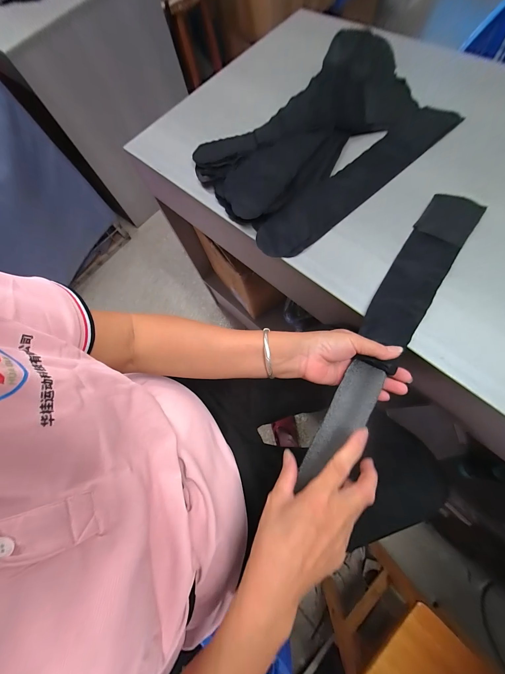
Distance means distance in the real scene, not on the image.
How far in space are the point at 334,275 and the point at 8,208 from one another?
1149 mm

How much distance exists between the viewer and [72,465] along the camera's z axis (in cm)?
18.4

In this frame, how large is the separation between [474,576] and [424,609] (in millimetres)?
535

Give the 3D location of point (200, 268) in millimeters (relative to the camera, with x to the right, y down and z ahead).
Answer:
(-202, -270, 1004)

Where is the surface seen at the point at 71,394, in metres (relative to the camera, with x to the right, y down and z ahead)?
(-0.139, 0.044, 0.197)

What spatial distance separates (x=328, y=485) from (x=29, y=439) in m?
0.249

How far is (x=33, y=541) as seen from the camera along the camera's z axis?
0.471ft

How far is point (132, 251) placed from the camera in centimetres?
137.7

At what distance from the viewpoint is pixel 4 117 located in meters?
0.785

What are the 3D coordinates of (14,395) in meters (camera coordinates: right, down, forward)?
(-0.157, 0.039, 0.168)

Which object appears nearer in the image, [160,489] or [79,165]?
[160,489]

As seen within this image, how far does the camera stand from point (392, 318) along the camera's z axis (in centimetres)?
36.1

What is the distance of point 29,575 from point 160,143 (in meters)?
0.678

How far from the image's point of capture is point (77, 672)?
13.4cm

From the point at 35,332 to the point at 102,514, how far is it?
0.493 feet

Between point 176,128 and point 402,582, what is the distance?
3.818 feet

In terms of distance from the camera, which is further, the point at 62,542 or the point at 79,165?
the point at 79,165

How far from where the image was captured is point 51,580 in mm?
142

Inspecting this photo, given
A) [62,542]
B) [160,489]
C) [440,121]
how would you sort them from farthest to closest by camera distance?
[440,121] → [160,489] → [62,542]

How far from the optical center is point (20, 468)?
0.159 meters

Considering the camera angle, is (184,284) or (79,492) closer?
(79,492)

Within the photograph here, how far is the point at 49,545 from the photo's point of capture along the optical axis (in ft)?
0.487

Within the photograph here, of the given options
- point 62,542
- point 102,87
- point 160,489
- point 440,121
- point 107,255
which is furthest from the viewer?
point 107,255
